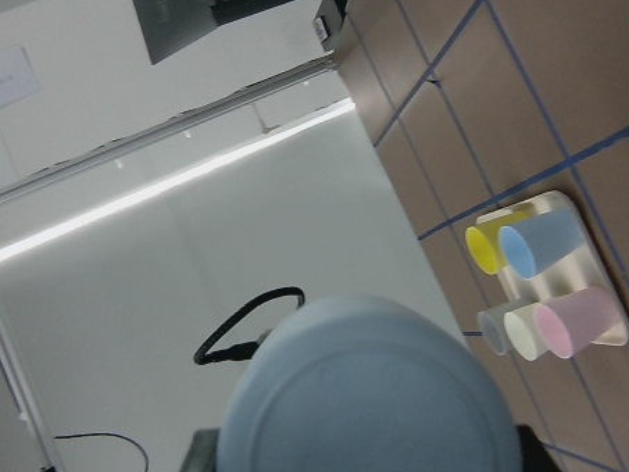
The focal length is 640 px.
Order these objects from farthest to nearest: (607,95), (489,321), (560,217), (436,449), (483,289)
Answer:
1. (483,289)
2. (489,321)
3. (560,217)
4. (607,95)
5. (436,449)

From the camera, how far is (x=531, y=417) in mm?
1308

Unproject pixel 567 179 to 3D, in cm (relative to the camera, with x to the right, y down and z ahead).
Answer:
(32.0, -7.1, 80.9)

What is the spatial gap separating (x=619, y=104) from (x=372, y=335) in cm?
63.0

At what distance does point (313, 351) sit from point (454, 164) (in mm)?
1027

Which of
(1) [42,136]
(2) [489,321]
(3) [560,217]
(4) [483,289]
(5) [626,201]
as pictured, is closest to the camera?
(5) [626,201]

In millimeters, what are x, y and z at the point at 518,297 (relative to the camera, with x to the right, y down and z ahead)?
(347, 105, 1091)

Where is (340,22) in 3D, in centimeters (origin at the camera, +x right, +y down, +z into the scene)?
(5.6, -45.6, 136.2)

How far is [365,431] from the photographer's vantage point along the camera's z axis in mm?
125

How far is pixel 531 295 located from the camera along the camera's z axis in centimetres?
104.4

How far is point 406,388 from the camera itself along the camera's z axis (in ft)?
0.413

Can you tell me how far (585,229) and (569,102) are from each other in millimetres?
174

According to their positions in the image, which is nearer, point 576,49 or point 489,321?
point 576,49

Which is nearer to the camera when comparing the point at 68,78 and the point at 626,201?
the point at 626,201

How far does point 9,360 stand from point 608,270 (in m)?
1.157

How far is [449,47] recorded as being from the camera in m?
0.946

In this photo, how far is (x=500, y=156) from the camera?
94.7 centimetres

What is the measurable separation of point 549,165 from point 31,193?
3.719ft

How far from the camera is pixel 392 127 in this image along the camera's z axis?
1.325 m

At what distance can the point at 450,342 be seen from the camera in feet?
0.435

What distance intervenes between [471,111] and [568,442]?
64.2cm

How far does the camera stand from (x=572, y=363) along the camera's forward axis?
1021 mm

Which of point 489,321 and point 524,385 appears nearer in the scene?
point 489,321
